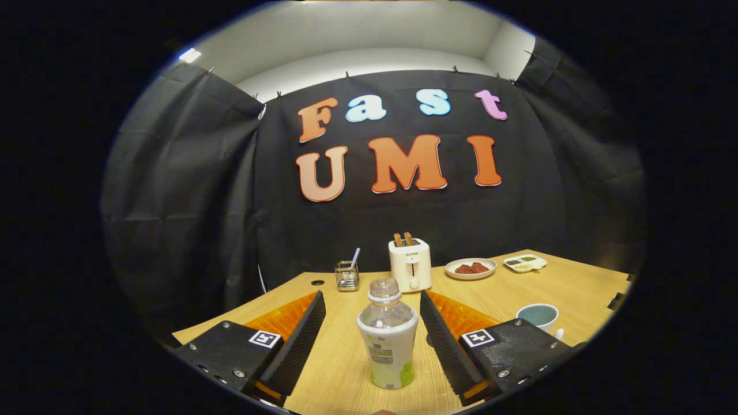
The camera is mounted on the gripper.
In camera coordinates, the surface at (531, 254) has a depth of 0.561 m.
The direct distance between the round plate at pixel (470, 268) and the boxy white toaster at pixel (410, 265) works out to 0.227 m.
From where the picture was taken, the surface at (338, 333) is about 0.287 m away.
